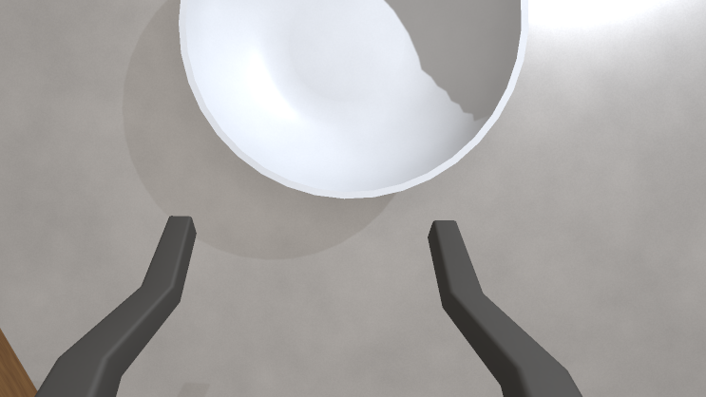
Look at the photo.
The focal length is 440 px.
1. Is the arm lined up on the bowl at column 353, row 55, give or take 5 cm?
Yep
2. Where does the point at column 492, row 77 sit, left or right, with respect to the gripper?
Right
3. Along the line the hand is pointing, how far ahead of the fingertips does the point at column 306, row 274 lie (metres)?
Approx. 0.045 m
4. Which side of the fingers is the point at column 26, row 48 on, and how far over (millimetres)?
Left by 152 mm
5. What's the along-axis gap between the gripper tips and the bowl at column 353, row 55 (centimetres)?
Approx. 11.7 cm
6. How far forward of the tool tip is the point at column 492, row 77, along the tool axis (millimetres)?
Approx. 88 mm
